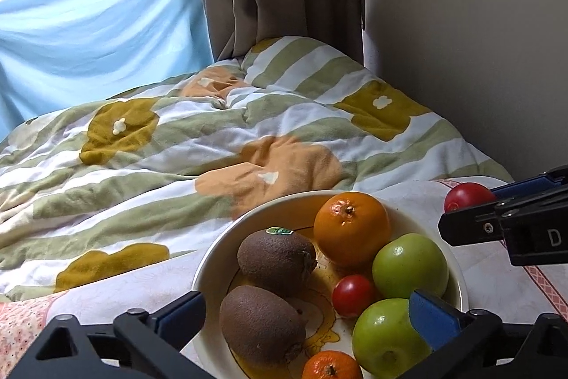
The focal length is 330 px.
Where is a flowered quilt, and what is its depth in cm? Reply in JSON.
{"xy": [91, 192], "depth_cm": 61.0}
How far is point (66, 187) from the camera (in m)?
0.624
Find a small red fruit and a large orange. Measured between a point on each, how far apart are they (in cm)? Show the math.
Small red fruit: at (355, 292), depth ~ 22.0 cm
Large orange: at (352, 226), depth ~ 23.7 cm
Offset across the image ~ 4.5 cm
Depth offset = 23.7 - 22.0 = 1.7 cm
Distance = sqrt(offset across the image**2 + depth offset**2) = sqrt(4.5**2 + 1.7**2) = 4.8 cm
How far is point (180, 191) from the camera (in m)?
0.590
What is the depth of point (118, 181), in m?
0.631
